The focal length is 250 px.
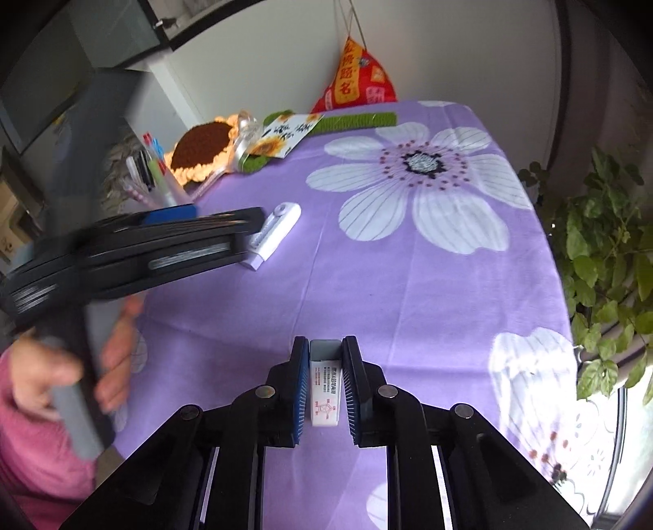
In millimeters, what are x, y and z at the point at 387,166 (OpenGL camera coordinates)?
(70, 126, -255)

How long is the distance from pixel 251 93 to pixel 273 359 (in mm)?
692

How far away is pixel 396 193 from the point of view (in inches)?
8.87

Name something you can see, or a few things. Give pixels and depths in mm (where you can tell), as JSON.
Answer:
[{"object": "leafy plant", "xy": [604, 245]}, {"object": "small white eraser box", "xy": [325, 385], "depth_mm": 122}]

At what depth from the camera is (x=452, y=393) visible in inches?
4.91

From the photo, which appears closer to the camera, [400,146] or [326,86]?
[400,146]

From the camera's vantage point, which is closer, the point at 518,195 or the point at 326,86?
the point at 518,195

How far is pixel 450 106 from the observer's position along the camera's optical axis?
1.010ft

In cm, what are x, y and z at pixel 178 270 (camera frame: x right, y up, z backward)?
(-6.1, 0.3, -9.3)

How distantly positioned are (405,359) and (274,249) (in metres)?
0.15

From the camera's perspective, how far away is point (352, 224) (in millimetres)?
221

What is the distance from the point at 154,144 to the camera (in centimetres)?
20.2

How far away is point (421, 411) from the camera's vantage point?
6.8 centimetres

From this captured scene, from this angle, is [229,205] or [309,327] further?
[229,205]

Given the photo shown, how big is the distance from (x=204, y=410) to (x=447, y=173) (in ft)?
1.03

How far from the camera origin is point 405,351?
14.8cm

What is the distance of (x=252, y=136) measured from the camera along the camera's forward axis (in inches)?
12.00

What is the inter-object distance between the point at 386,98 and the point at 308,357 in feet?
1.51
